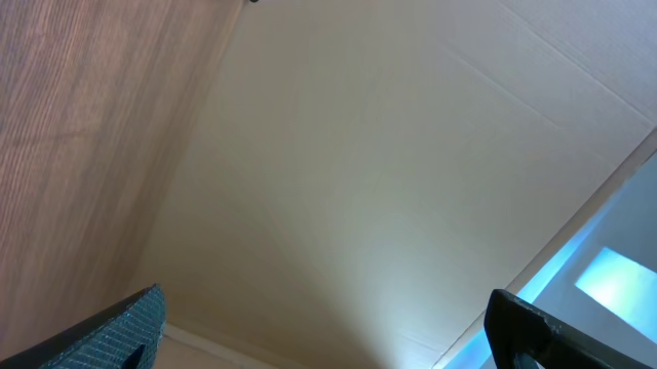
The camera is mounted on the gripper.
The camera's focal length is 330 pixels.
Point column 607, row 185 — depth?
64.4 cm.

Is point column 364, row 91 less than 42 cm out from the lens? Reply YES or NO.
NO.

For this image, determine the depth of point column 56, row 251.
33.1 cm.

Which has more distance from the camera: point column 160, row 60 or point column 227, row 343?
Point column 227, row 343.

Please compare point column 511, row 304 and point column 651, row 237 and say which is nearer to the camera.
Point column 511, row 304.

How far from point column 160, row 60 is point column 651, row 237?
110.3 cm.

